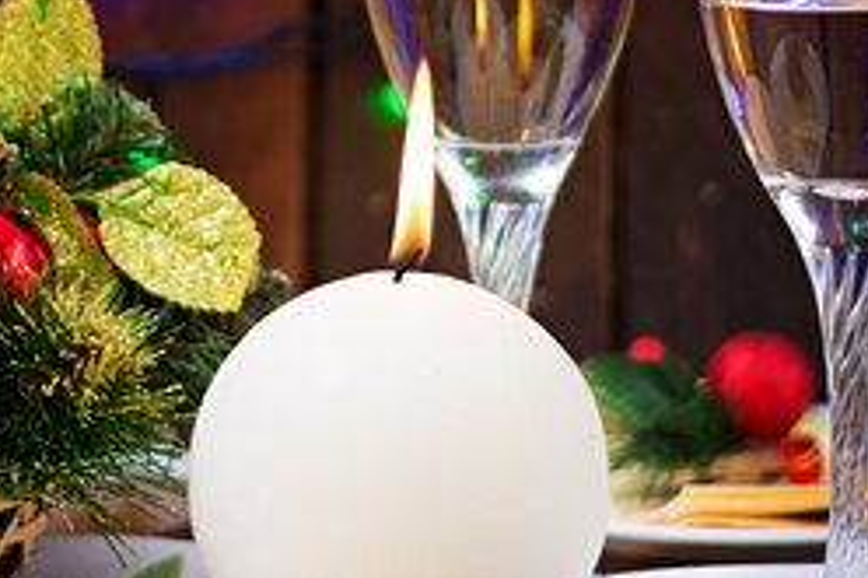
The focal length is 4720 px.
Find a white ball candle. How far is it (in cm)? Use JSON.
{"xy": [400, 471], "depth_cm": 128.0}
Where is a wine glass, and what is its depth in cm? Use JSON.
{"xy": [502, 1], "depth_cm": 141.3}
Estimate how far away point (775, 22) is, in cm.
129.6
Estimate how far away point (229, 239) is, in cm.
143.1
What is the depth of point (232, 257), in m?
1.43
